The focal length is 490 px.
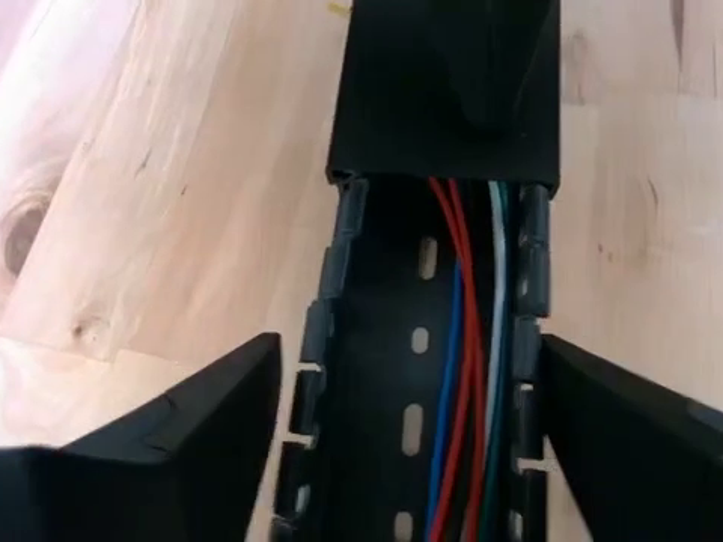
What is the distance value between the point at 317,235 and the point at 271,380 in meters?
0.065

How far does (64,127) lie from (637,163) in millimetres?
194

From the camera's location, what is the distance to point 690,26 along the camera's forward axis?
16.1 centimetres

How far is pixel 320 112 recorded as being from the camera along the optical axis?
166mm

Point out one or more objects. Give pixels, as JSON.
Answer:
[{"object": "cables", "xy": [467, 316]}]

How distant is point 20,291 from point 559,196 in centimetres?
17.1

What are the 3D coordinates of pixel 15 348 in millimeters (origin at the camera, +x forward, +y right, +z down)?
(149, -106, 24)

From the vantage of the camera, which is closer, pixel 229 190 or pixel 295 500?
pixel 295 500

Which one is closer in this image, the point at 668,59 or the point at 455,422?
the point at 455,422

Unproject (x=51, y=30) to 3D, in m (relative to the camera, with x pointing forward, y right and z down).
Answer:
(0.191, -0.120, -0.093)

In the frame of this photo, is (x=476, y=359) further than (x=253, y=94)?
No

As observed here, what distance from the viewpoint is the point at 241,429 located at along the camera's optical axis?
8.0cm

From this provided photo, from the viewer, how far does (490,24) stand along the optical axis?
9.2 cm

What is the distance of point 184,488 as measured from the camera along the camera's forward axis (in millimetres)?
60

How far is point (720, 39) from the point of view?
15.8 cm

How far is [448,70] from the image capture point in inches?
4.16

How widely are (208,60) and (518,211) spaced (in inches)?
5.13

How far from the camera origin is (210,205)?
0.519ft
